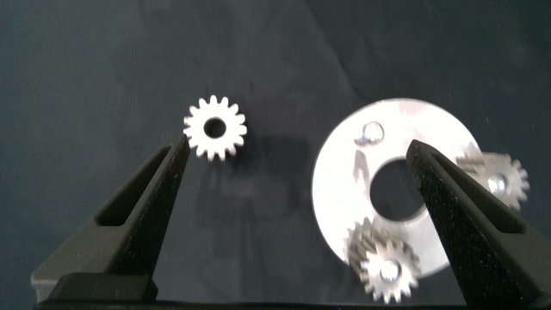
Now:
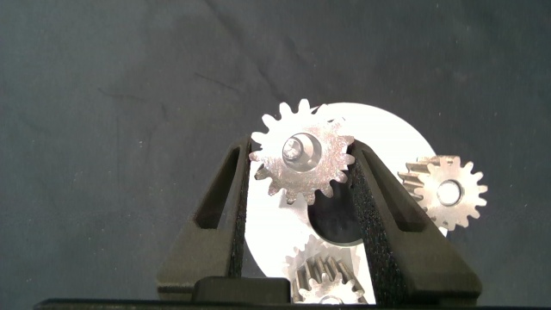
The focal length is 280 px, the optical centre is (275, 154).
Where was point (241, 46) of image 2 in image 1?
[327, 38]
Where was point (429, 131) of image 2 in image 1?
[477, 133]
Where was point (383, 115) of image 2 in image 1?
[443, 114]
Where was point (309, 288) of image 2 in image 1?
[375, 252]
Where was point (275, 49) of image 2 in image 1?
[357, 44]
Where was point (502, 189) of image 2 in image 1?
[531, 190]
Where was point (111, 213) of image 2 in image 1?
[194, 172]
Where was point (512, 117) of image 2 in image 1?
[548, 130]
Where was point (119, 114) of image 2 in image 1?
[211, 84]
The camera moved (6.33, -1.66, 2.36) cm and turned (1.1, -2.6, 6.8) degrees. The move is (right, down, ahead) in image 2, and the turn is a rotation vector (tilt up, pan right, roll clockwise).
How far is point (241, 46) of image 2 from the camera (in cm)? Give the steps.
In image 1: (327, 38)
Lens distortion: small
Corrected for the turn = (327, 38) rotated by (-1.1, 2.6, -6.8) degrees = (326, 37)
Parallax in x = 326 - 241 = 85 px
Pixels from centre = 326 - 275 = 51 px
Depth = (focal length × move right - pixels from centre × move ahead) / parallax = (280 × 6.33 - 51 × 2.36) / 85 = (1772.4 - 120.36) / 85 = 1652.04 / 85 = 19.4 cm
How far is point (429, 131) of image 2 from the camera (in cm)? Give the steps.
In image 1: (477, 133)
Lens distortion: small
Corrected for the turn = (477, 133) rotated by (-1.1, 2.6, -6.8) degrees = (493, 112)
Parallax in x = 493 - 429 = 64 px
Pixels from centre = 493 - 275 = 218 px
Depth = (focal length × move right - pixels from centre × move ahead) / parallax = (280 × 6.33 - 218 × 2.36) / 64 = (1772.4 - 514.48) / 64 = 1257.92 / 64 = 19.7 cm
